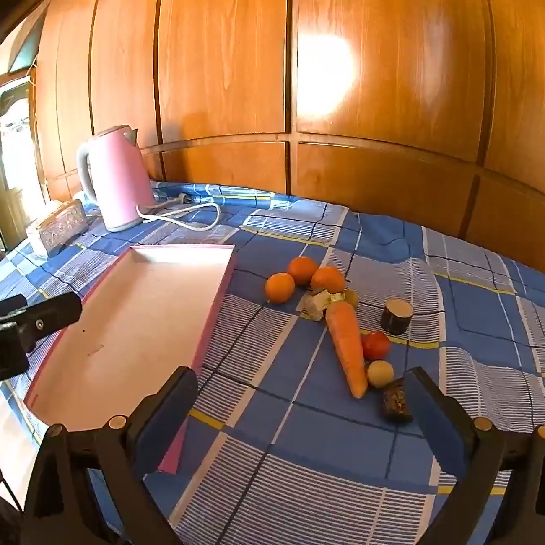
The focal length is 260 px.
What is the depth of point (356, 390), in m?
0.208
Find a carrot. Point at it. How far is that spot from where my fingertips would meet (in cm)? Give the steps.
Where the fingertips would meet: pixel (301, 363), depth: about 12.9 cm
Carrot: pixel (341, 315), depth: about 25.4 cm
Ahead = object depth - fingertip depth = 25.4 - 12.9 = 12.5 cm
Right of the fingertips: about 4.0 cm
Down from the fingertips: about -1.4 cm
Straight-line distance = sqrt(ahead^2 + right^2 + down^2) = sqrt(12.5^2 + 4.0^2 + (-1.4)^2) = 13.2 cm
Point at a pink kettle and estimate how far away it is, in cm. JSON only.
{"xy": [119, 184], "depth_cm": 43.1}
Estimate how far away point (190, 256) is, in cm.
35.8
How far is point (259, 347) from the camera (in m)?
0.255
